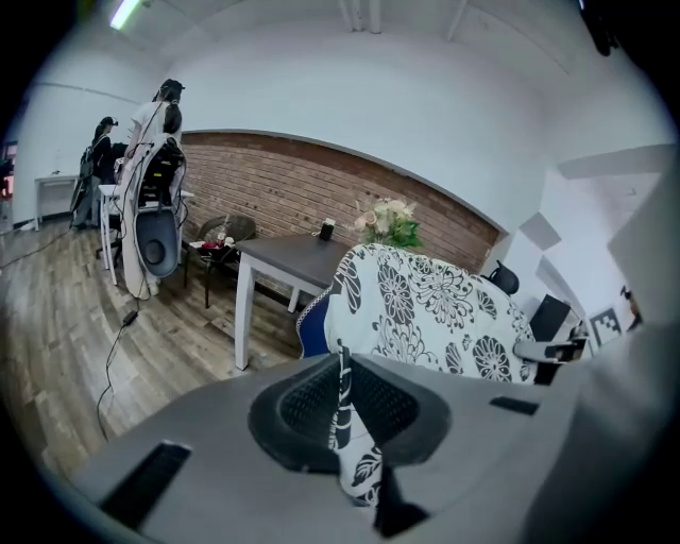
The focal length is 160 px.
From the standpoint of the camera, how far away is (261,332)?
1111 mm

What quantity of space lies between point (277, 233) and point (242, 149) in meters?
0.87

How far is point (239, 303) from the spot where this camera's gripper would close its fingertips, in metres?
0.70

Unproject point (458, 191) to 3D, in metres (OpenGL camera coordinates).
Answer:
(0.838, 0.580, -0.925)

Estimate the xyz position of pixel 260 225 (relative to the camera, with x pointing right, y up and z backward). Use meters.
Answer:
(-0.702, 0.411, -1.286)

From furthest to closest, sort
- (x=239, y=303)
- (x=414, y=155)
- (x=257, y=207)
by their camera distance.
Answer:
(x=257, y=207), (x=414, y=155), (x=239, y=303)

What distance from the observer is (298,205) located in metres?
1.19

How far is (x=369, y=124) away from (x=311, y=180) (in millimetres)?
586

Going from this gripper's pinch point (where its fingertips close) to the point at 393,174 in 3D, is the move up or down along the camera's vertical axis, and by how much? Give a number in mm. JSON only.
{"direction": "up", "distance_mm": 760}

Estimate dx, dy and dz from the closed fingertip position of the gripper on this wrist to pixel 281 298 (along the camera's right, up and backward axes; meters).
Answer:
(-0.565, -0.182, -1.313)

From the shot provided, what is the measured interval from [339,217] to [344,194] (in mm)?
171

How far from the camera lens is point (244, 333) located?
712mm

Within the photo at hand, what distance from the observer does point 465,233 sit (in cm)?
104.4

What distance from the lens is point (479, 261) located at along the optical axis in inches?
42.64

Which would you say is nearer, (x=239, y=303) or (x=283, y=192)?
(x=239, y=303)

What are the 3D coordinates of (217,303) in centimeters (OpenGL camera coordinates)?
(-100.8, -25.0, -110.5)

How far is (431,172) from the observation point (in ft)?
3.03

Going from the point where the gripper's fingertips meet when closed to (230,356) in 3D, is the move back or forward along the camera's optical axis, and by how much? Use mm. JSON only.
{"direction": "forward", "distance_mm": 712}

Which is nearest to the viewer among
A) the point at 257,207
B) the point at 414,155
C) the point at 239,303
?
the point at 239,303

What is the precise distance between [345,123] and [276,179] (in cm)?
68.1

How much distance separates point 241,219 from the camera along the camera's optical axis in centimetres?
125.0

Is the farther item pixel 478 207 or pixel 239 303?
pixel 478 207

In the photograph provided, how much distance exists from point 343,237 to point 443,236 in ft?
2.54

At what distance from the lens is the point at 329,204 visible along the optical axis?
115.5 cm

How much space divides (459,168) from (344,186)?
852 mm

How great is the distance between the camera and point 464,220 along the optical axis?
1.02 m
